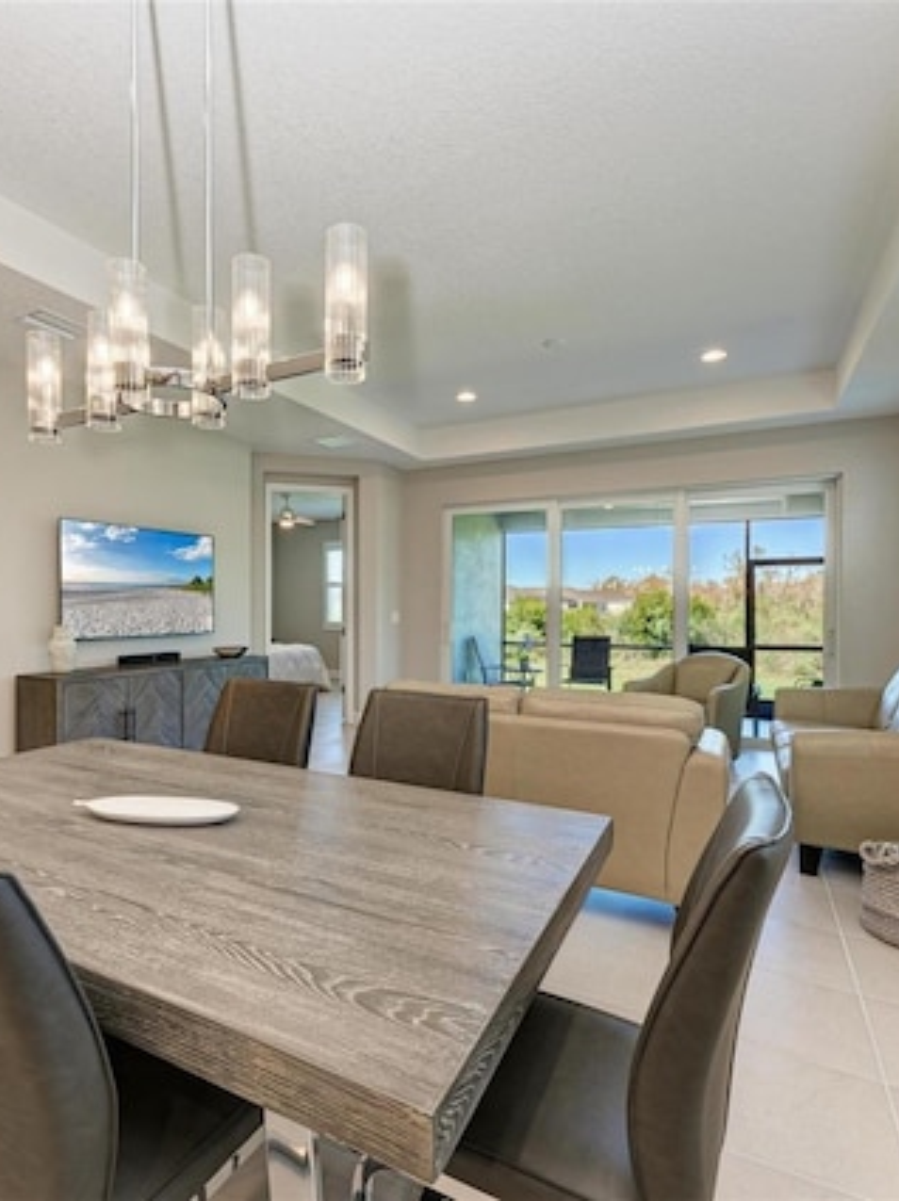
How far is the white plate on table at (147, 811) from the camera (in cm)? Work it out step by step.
Edges: (75, 805), (239, 813)
Real size ≈ 38.3 cm
Size in the image = √((239 − 75)² + (813 − 805)²) = 164 px
Focal length ≈ 700 px
Depth = focal length × real size / size in the image = 700 × 38.3 / 164 = 163.5 cm
